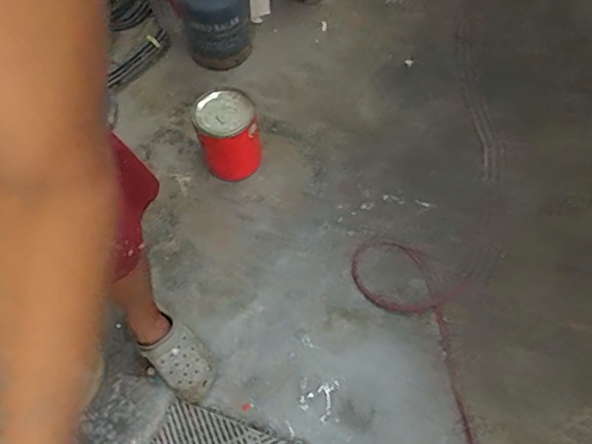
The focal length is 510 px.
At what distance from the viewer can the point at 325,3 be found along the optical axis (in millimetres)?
1742

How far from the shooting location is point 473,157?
56.71 inches

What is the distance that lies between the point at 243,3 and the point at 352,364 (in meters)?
1.11

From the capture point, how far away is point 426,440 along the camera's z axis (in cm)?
114.4

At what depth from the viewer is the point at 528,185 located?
54.43 inches

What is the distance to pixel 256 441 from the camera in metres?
1.15

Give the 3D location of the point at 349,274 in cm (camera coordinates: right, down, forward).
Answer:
(14.0, 13.8, 133.5)

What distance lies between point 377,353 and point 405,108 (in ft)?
2.61

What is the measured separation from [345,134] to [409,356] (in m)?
0.68

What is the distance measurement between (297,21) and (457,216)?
2.858 ft

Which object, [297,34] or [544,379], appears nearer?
[544,379]

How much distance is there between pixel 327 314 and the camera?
4.198 feet

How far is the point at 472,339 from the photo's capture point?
1.24m

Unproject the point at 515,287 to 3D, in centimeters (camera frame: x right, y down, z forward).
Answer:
(55.9, 16.7, 129.7)

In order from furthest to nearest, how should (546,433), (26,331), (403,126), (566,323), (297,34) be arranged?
1. (297,34)
2. (403,126)
3. (566,323)
4. (546,433)
5. (26,331)

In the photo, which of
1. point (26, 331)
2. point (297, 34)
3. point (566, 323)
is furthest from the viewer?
point (297, 34)

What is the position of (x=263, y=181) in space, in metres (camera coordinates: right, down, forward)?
(-0.094, -0.117, 1.473)

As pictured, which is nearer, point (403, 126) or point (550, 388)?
point (550, 388)

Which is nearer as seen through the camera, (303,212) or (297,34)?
(303,212)

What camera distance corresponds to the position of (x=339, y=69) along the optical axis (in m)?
1.70

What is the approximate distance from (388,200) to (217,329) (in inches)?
22.91

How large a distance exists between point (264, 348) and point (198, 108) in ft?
2.05

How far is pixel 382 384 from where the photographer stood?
119.4 cm
